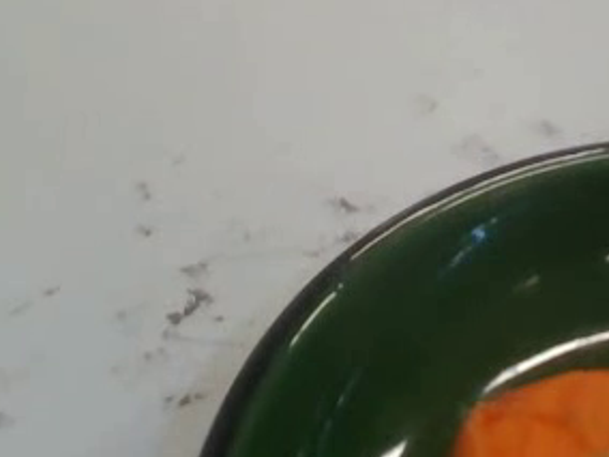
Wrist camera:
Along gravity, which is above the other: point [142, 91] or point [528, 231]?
point [528, 231]
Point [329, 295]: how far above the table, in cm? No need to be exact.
around 3 centimetres
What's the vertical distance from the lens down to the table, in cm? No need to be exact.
around 21 centimetres
